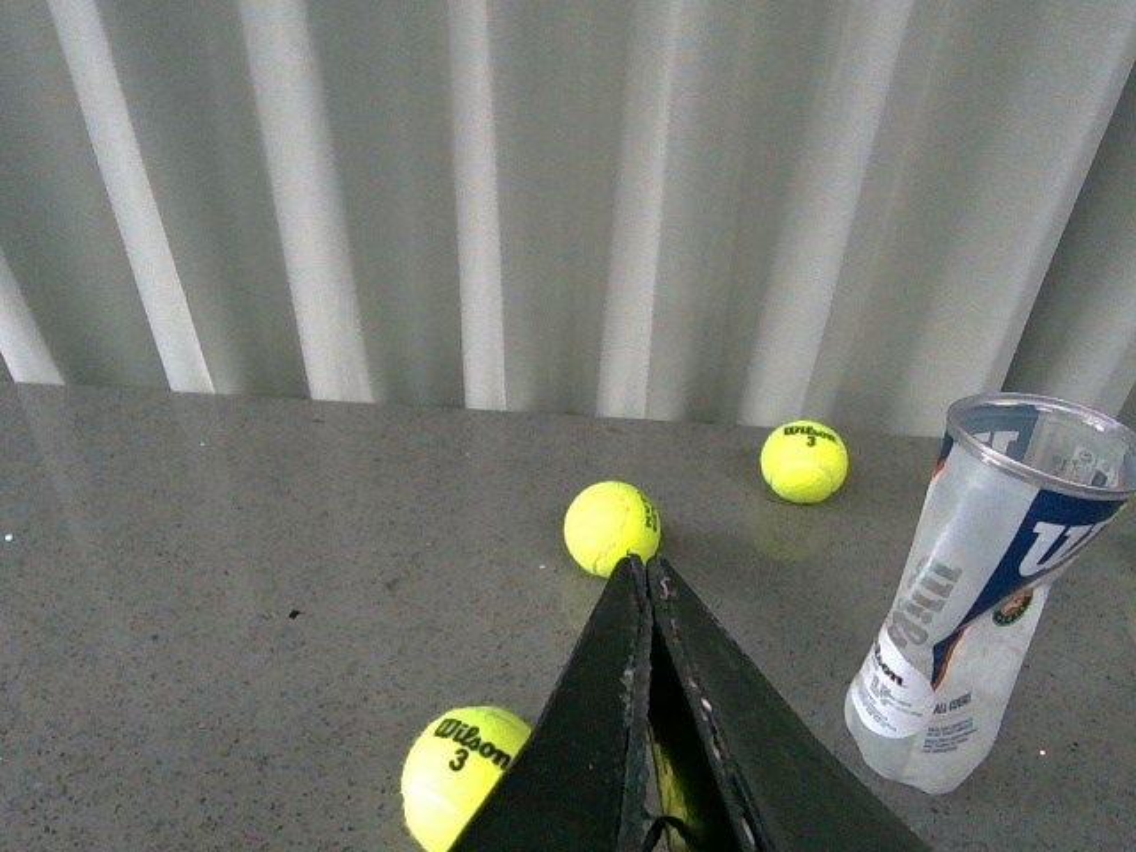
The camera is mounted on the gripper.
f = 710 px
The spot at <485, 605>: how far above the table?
0.0cm
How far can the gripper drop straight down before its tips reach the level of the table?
27.4cm
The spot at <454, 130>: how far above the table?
26.1cm
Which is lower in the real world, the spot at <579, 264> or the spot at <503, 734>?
The spot at <503, 734>
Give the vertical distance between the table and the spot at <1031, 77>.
32.7cm
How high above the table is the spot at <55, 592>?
0.0cm
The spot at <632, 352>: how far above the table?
7.4cm
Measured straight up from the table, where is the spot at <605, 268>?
15.1cm
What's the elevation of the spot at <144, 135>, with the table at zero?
24.7cm
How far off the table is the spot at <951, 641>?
11.1cm
